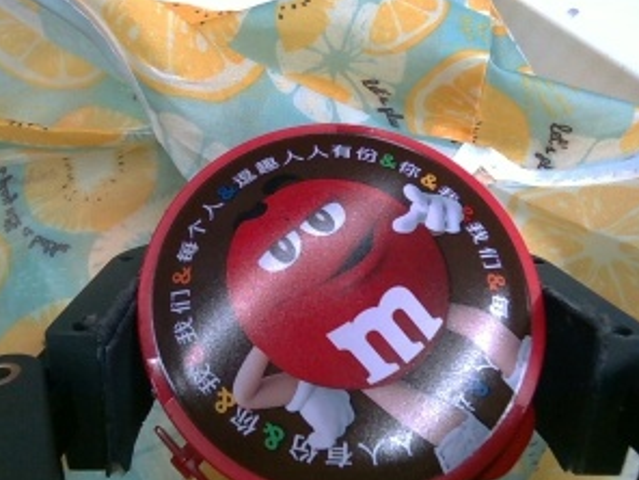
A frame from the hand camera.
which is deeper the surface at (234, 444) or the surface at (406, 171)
The surface at (406, 171)
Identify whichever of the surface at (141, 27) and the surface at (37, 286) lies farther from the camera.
The surface at (37, 286)
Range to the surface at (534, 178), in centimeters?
14.5 centimetres
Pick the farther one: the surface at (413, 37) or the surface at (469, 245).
The surface at (413, 37)
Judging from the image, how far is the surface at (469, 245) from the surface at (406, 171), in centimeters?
1.6 centimetres
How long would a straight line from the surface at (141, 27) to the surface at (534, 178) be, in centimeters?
11.6 centimetres
